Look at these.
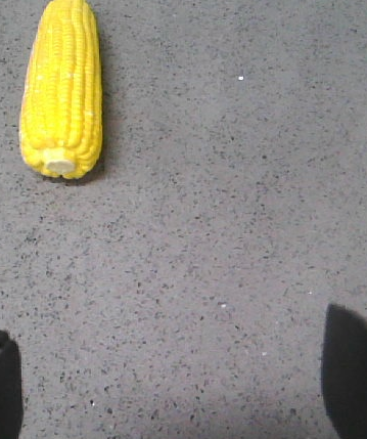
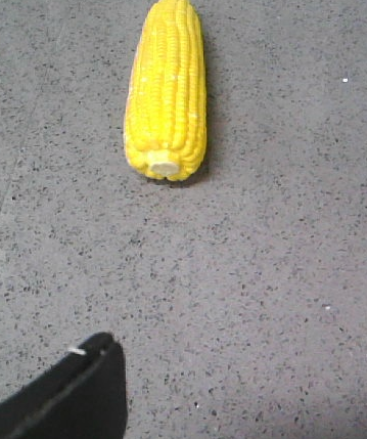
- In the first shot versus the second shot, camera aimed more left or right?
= right
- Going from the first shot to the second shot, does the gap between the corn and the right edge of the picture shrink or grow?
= shrink
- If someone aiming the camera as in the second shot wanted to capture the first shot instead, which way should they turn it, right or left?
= right
